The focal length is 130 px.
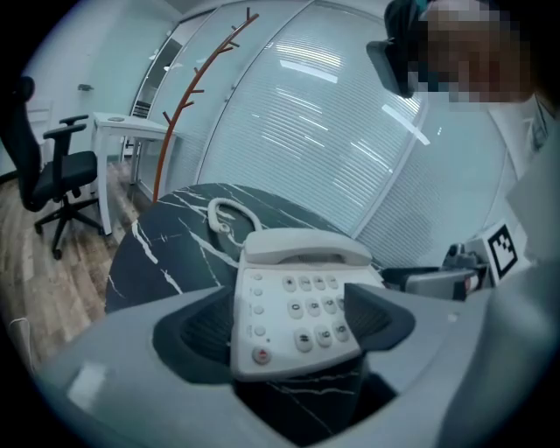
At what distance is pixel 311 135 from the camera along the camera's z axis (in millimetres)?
637

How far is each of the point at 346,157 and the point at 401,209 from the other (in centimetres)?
46.1

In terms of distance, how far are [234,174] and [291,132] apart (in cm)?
42.8

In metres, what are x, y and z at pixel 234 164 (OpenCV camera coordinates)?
(-0.304, -0.375, 0.770)

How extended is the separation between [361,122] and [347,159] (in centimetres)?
23.7

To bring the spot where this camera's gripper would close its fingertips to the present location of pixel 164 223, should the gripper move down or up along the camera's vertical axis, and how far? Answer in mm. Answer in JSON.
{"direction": "up", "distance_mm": 53}

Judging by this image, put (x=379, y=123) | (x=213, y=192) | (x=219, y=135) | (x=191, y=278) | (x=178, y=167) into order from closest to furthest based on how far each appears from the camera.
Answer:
(x=191, y=278), (x=213, y=192), (x=379, y=123), (x=219, y=135), (x=178, y=167)

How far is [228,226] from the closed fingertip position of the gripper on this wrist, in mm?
180

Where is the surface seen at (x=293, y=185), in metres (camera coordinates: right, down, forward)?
(0.066, -0.214, 0.741)

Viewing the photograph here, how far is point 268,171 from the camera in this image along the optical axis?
29.28 inches

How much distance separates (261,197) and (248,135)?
0.491 m

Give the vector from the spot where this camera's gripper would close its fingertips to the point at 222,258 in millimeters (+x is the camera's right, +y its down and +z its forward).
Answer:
(-90, -4, 60)

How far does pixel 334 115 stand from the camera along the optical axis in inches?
22.68

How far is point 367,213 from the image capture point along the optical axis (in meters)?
0.696

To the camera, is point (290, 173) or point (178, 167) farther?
point (178, 167)

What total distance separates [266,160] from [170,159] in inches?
34.82

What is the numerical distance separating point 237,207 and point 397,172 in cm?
84.7

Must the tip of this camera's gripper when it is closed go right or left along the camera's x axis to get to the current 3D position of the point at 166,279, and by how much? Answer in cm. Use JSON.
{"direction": "left", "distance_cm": 12.5}

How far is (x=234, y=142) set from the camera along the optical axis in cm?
72.8

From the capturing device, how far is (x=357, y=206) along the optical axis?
2.297ft

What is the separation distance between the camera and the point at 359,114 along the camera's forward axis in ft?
1.775

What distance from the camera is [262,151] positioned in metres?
0.716

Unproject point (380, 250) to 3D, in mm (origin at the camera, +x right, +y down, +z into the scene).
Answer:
(645, 183, 745)

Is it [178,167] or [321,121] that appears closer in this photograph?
[321,121]

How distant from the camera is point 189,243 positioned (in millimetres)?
158

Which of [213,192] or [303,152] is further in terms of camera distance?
[303,152]

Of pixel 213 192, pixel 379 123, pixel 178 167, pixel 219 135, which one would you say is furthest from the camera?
pixel 178 167
